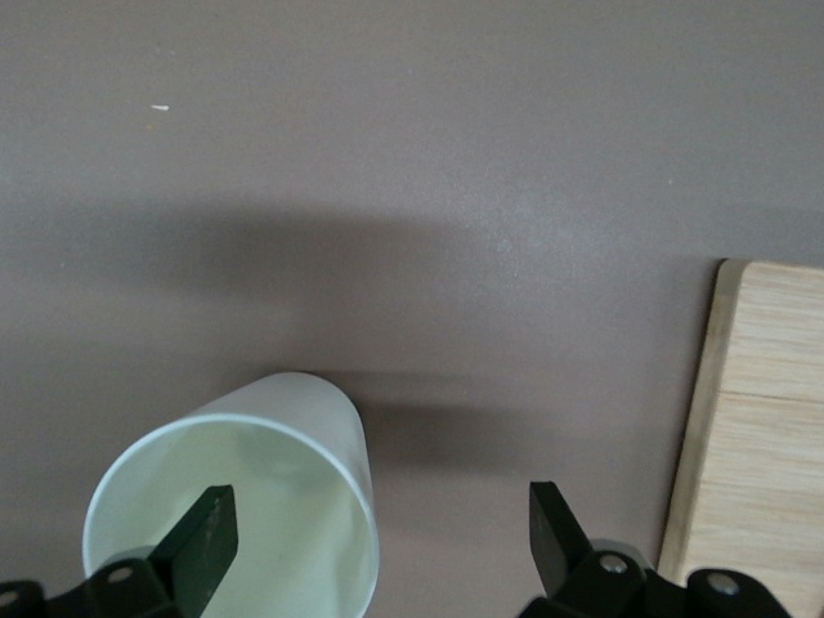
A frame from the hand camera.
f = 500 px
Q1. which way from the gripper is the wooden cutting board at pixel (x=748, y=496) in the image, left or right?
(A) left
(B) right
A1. B

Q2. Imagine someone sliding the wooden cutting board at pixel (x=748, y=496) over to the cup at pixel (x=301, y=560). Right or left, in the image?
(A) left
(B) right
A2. A

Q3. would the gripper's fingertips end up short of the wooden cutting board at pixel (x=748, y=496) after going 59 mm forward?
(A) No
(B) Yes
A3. A

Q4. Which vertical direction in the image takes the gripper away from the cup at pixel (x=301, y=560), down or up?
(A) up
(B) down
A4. A

